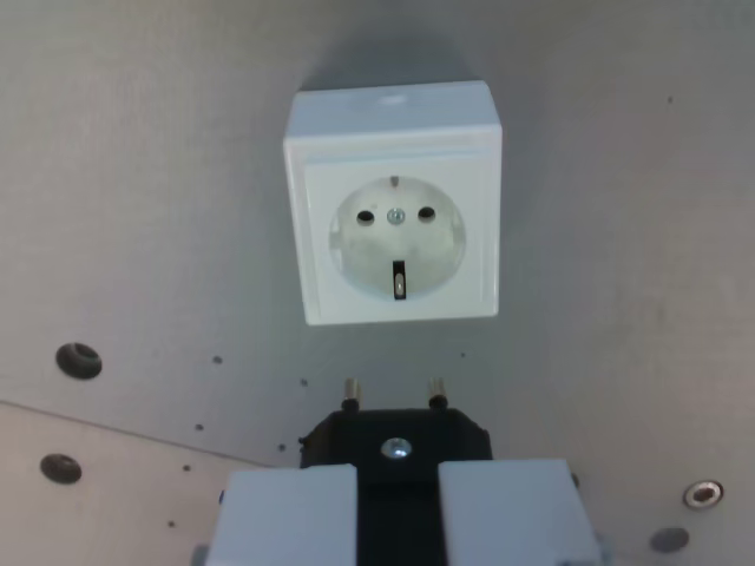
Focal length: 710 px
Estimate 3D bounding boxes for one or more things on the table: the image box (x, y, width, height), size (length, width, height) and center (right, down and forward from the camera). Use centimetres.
- white power socket: [284, 81, 219, 243], [6.1, 5.9, 5.3], [0.6, -2.7, 22.6] cm

